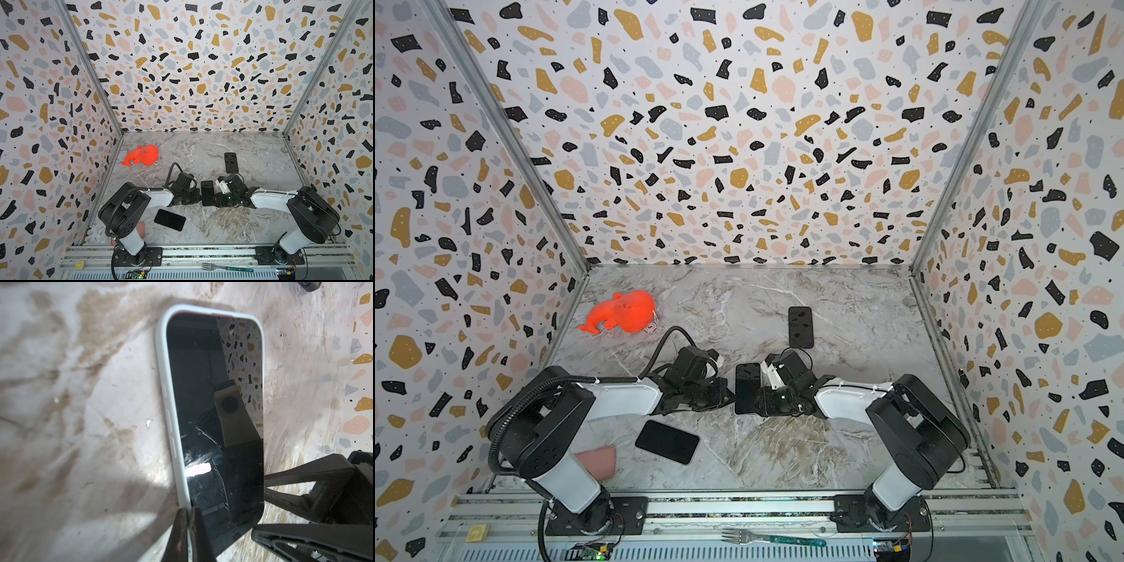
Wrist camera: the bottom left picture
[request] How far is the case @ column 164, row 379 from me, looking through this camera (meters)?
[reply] About 0.082 m.
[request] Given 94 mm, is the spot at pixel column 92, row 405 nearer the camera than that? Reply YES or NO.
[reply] YES.
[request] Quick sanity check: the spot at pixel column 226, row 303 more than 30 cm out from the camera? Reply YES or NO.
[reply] NO.
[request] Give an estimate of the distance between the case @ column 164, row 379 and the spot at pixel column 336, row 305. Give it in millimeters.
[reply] About 378 mm.
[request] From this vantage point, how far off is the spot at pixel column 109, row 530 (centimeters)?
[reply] About 7.4 cm.
